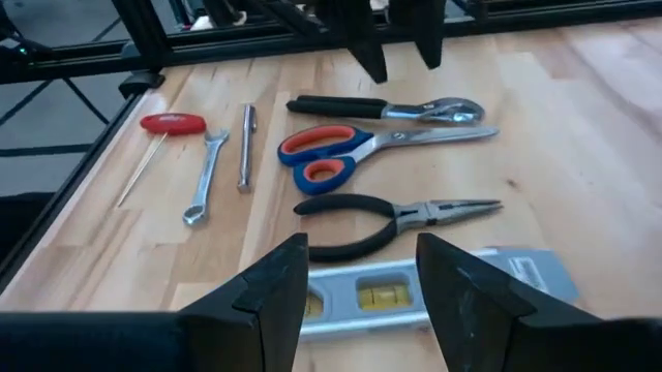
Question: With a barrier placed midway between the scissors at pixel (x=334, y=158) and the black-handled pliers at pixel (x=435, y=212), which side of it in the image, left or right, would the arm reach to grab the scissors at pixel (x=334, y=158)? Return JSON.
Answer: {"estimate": "left"}

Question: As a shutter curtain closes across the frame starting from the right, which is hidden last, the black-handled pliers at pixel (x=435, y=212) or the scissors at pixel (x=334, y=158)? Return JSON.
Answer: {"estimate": "the scissors"}

